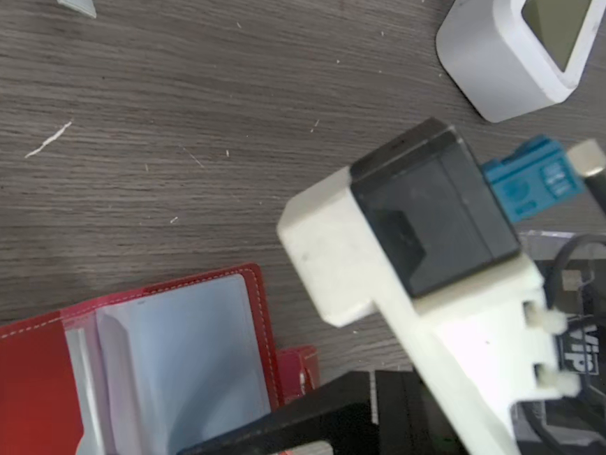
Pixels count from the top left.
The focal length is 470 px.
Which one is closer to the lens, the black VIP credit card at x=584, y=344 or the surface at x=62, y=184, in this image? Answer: Looks like the surface at x=62, y=184.
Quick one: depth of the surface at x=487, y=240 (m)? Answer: Maybe 0.105 m.
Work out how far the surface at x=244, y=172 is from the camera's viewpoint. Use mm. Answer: 224 mm, roughly.
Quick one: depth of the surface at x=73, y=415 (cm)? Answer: Looks like 15.6 cm.
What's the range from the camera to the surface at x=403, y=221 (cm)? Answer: The depth is 10.4 cm.
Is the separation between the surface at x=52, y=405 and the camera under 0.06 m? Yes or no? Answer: no
